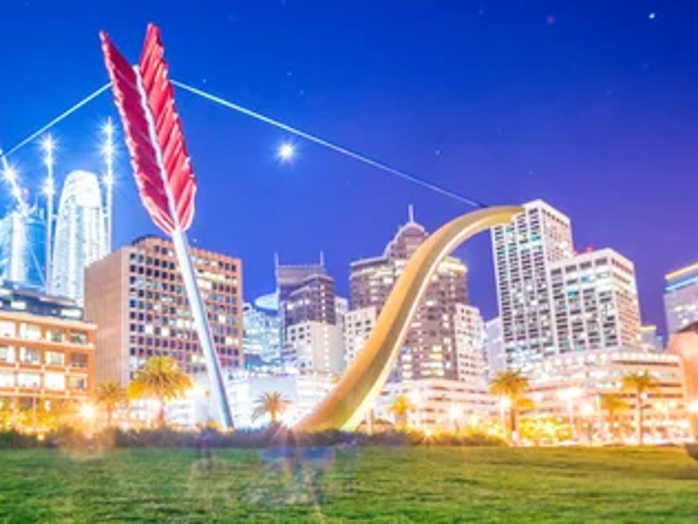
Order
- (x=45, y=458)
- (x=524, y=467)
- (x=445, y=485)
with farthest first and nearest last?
(x=524, y=467), (x=45, y=458), (x=445, y=485)

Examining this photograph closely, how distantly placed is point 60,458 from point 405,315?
54.1 ft

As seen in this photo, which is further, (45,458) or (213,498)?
(45,458)

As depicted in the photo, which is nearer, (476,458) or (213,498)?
(213,498)

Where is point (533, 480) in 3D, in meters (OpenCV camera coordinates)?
(4.44, 5.35, 18.55)

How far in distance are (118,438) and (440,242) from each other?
17.0 meters

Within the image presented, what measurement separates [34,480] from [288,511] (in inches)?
246

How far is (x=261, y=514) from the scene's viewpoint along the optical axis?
11.0 meters

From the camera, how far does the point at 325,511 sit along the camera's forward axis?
37.9 feet

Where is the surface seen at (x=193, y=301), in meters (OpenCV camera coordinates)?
(-7.36, 1.87, 33.67)

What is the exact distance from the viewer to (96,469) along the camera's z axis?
17.3 m

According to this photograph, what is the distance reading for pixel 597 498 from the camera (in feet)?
48.9

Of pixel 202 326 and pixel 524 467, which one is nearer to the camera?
pixel 524 467

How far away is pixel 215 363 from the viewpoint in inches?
1281

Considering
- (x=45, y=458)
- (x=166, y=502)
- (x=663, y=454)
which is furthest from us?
(x=663, y=454)

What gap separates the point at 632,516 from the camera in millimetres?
12401

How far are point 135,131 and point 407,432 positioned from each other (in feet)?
64.1

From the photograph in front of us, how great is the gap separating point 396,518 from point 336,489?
3.57m

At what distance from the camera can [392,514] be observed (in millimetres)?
11665

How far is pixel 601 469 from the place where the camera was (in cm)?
2468

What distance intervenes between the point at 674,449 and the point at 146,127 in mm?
34882

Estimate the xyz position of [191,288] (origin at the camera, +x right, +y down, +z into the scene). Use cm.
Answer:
(-747, 125, 3372)

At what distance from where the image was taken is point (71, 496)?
1233cm
